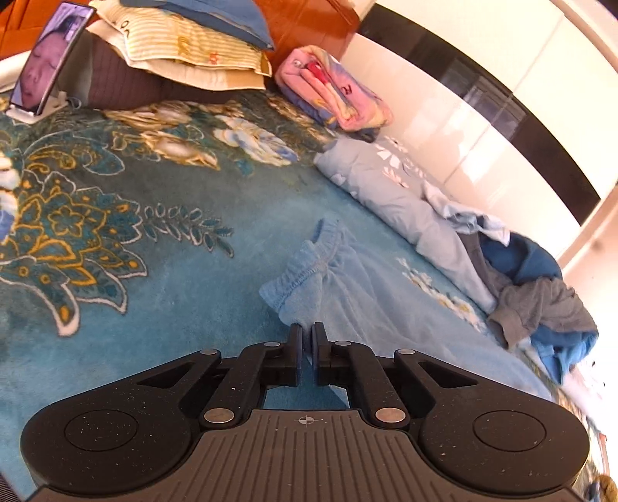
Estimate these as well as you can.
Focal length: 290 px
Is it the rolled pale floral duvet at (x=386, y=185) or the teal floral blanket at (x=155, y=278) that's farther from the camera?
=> rolled pale floral duvet
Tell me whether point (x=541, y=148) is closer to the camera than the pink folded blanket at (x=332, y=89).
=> No.
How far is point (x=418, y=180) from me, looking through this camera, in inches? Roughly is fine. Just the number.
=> 34
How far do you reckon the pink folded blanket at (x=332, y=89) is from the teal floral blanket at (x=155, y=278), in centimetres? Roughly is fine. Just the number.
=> 103
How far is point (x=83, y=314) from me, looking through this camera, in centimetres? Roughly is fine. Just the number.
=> 15
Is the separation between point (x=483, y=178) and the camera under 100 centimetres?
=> No.
